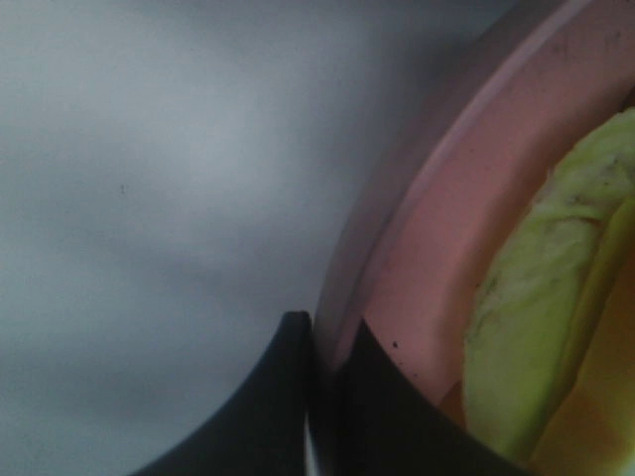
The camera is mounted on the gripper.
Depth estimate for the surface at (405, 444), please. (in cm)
around 6.6 cm
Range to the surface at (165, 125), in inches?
around 7.2 in
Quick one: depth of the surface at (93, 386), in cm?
around 20.3 cm
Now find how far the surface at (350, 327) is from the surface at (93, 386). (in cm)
around 15.3 cm
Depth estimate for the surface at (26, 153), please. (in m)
around 0.169 m
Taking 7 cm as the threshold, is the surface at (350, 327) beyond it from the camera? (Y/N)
Y
